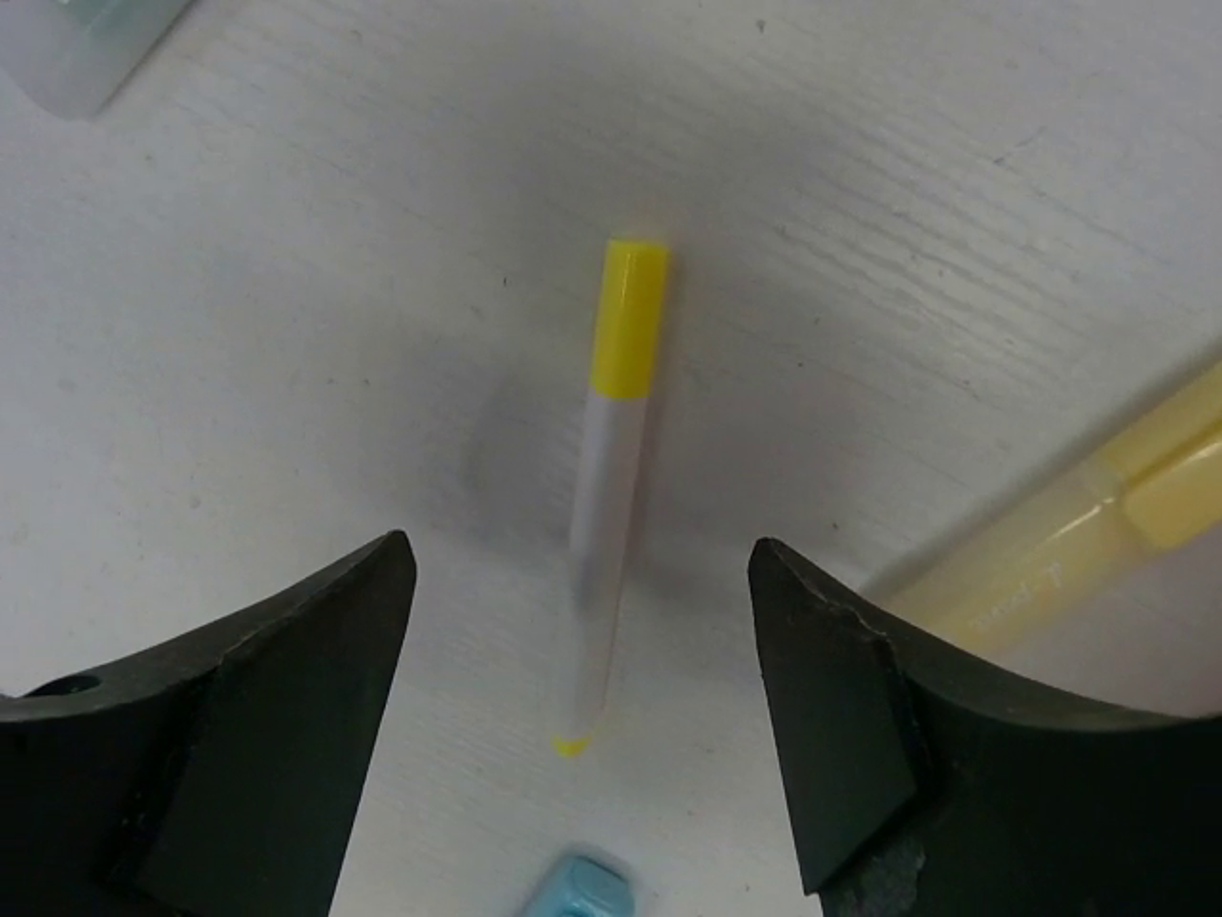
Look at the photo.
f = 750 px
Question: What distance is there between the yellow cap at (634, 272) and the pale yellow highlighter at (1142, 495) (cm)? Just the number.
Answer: 10.5

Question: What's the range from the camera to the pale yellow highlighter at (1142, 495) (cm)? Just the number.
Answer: 14.0

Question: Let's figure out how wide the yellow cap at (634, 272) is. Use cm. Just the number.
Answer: 1.3

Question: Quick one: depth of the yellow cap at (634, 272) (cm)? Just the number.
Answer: 14.6

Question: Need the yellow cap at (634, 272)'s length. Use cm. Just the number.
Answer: 3.2

